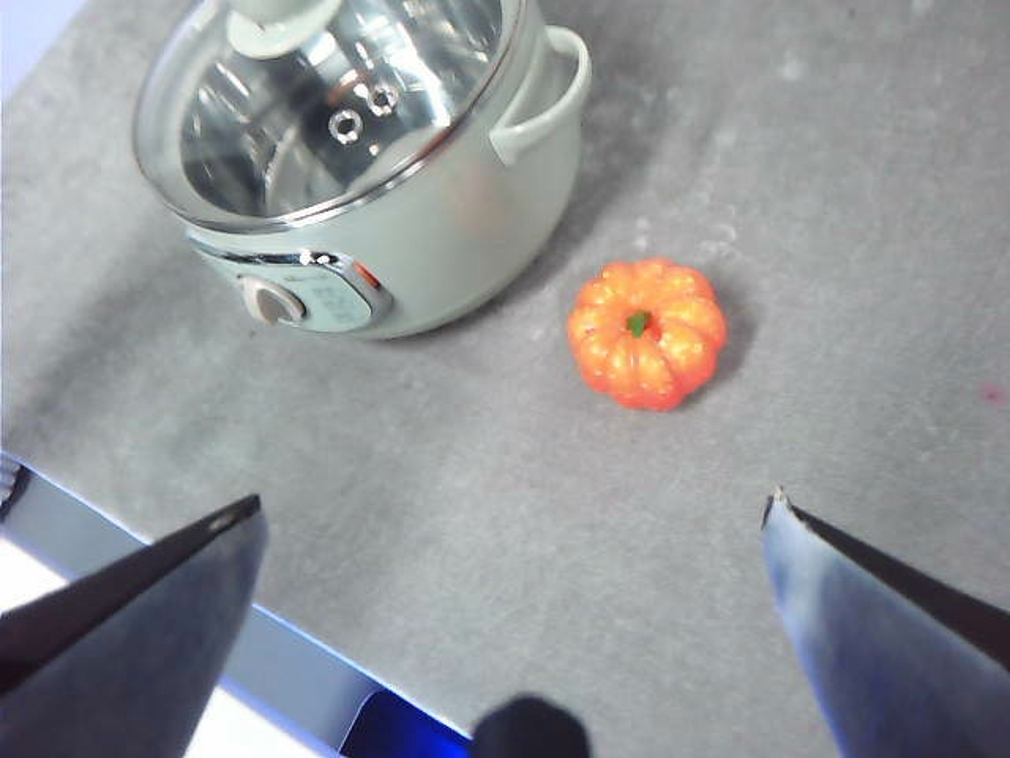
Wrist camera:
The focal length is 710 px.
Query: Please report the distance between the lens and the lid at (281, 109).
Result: approximately 49.6 centimetres
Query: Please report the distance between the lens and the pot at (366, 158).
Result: approximately 51.2 centimetres
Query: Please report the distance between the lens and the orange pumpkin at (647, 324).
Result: approximately 35.8 centimetres
